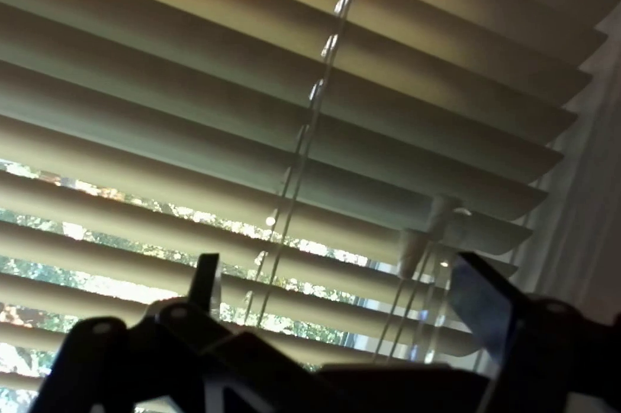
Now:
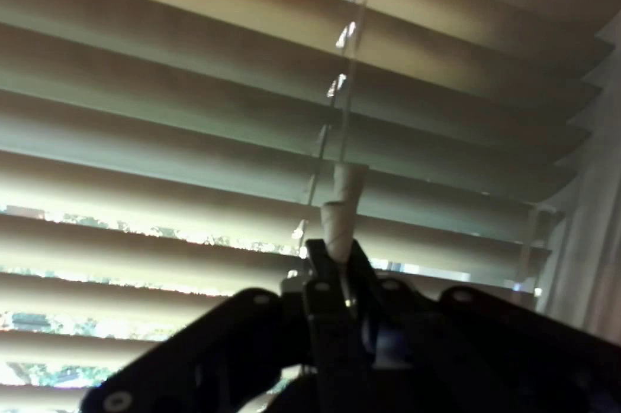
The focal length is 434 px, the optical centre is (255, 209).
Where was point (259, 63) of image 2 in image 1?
[247, 63]
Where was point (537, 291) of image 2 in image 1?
hidden
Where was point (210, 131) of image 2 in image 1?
[197, 119]
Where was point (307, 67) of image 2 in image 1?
[291, 70]
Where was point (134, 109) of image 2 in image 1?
[131, 92]
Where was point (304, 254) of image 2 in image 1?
[275, 239]
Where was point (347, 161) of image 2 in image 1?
[321, 158]
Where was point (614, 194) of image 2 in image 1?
[580, 217]
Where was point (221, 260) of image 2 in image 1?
[196, 236]
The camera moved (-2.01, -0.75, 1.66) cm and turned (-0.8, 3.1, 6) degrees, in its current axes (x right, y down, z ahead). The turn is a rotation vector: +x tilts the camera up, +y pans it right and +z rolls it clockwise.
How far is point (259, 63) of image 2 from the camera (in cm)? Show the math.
In image 1: (247, 63)
Lens distortion: small
With the camera's turn undone = (247, 63) rotated by (0.8, -3.1, -6) degrees = (208, 59)
Parallax in x = 208 - 259 = -51 px
Pixels from centre = 208 - 255 = -47 px
Depth = (focal length * move right - pixels from centre * move ahead) / parallax = (434 * (-2.01) - (-47) * 1.66) / (-51) = (-872.34 - (-78.02)) / (-51) = -794.32 / (-51) = 15.6 cm
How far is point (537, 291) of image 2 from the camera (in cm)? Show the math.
In image 1: hidden, so can't triangulate
Estimated depth: about 20.3 cm
